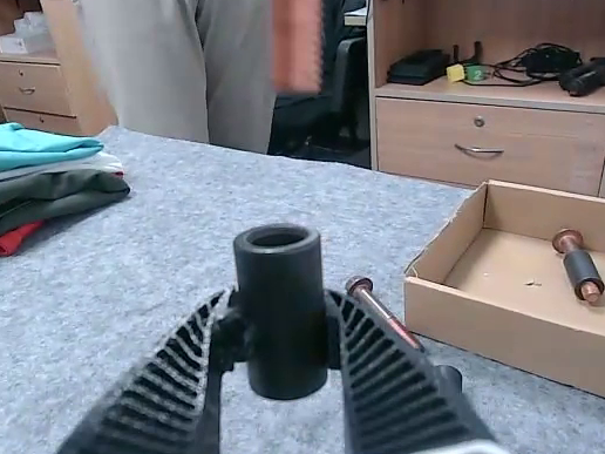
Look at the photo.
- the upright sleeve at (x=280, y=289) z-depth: 11 centimetres.
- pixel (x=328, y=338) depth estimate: 12 centimetres.
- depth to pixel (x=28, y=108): 199 centimetres.
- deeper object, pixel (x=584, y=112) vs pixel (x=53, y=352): Pixel (x=584, y=112).
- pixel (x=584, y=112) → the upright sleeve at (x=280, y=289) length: 105 centimetres.
